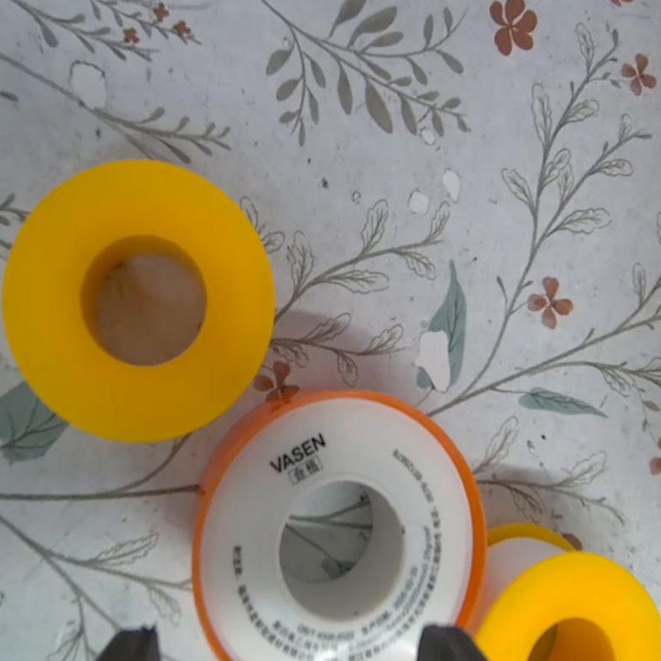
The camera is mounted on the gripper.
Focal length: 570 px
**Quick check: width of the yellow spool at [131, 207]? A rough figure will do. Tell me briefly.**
Looks like 2 inches.

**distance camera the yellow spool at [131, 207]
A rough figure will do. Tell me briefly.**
It's roughly 5 inches from the lens.

